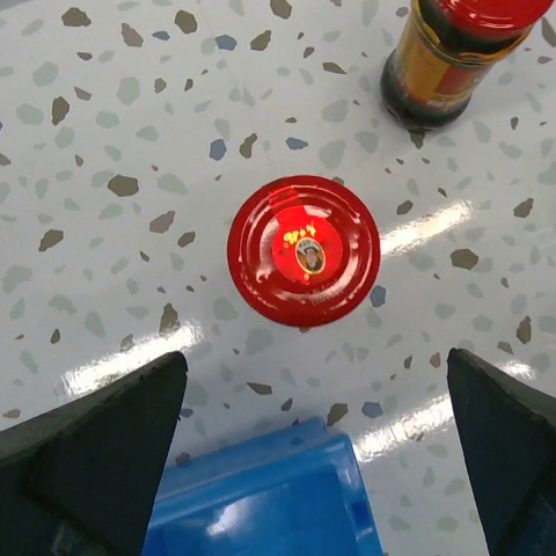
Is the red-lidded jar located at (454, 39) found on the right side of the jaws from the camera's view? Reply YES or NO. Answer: YES
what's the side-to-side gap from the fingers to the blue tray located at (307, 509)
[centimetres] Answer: Left: 1.4 centimetres
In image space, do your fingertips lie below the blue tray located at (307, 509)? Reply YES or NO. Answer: NO
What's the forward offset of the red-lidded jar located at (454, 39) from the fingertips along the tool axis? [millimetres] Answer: 162 millimetres
